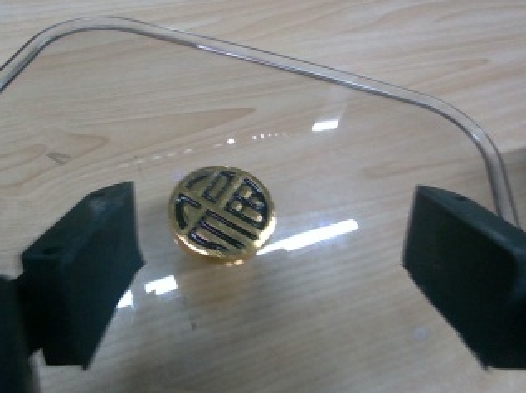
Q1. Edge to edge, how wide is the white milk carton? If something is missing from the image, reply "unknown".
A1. unknown

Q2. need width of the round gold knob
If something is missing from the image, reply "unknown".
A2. about 3.2 cm

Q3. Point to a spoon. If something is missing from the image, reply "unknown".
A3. unknown

